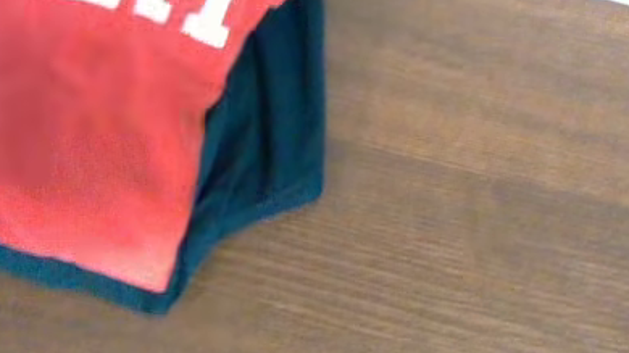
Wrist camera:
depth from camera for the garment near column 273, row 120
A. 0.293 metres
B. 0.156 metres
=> A. 0.293 metres
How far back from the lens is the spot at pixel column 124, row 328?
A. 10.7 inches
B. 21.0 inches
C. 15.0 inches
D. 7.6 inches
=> A. 10.7 inches
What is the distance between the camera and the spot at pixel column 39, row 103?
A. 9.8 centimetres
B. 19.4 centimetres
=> B. 19.4 centimetres
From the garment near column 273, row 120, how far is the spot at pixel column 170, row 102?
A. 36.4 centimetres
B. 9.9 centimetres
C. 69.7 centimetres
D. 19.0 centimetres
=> B. 9.9 centimetres
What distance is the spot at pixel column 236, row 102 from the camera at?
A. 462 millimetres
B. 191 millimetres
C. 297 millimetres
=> C. 297 millimetres
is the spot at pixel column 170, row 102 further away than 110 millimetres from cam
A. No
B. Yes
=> B. Yes
